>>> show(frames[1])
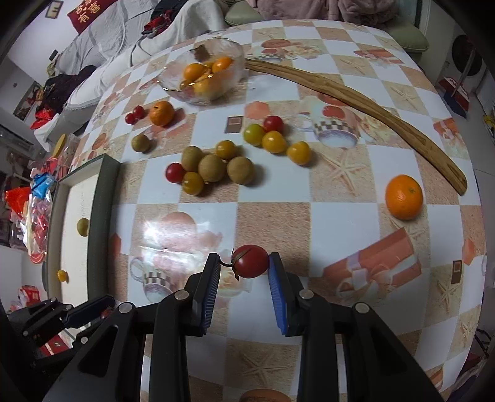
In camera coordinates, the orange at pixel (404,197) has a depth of 11.1 cm.
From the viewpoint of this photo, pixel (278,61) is 21.8 cm away.
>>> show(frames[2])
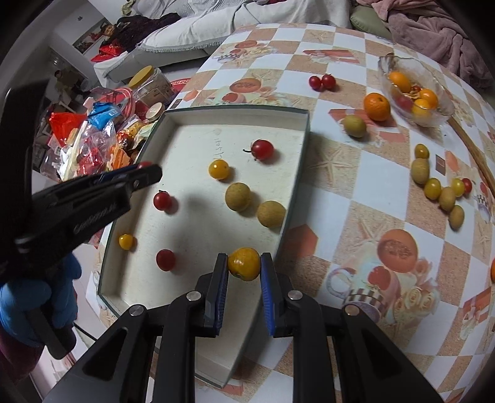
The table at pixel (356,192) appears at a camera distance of 16.4 cm.
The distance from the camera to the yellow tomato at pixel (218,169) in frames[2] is 19.5 cm.
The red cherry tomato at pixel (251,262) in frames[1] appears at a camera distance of 11.3 cm.
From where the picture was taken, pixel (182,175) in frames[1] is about 18.7 cm away.
